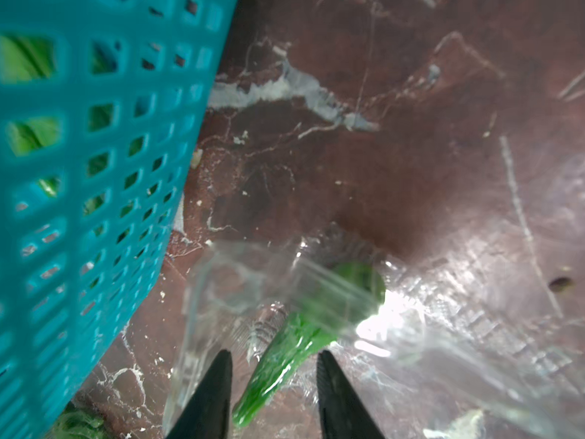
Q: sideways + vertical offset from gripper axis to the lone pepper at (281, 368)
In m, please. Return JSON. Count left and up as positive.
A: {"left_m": -0.003, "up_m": -0.022}
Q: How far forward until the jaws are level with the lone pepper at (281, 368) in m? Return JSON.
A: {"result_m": 0.013}
